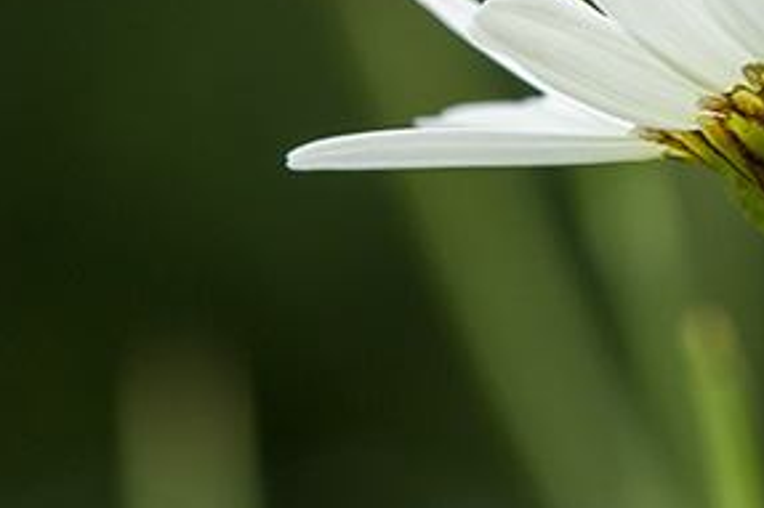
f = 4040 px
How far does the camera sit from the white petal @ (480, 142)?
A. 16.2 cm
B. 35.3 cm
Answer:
A.
